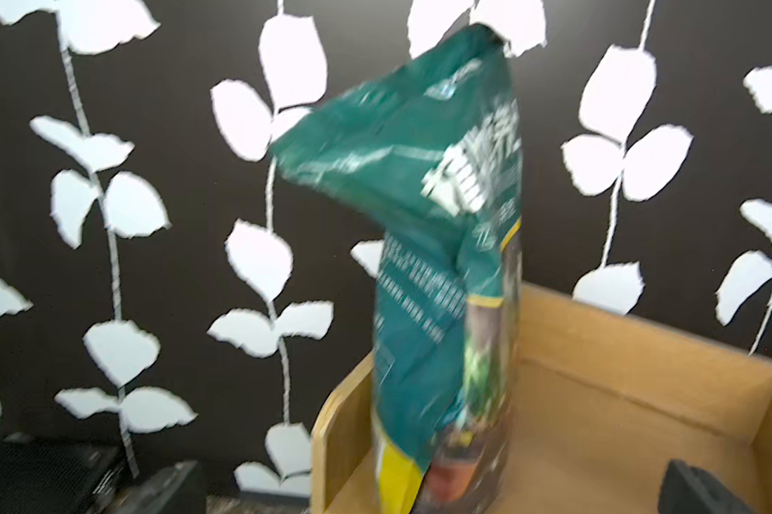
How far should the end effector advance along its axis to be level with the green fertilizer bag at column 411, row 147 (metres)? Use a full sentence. The green fertilizer bag at column 411, row 147 lies ahead of the gripper tips, along the gripper axis, by 0.155 m.
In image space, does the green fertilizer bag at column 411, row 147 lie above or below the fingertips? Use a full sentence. The green fertilizer bag at column 411, row 147 appears above the fingertips in the 2D image.
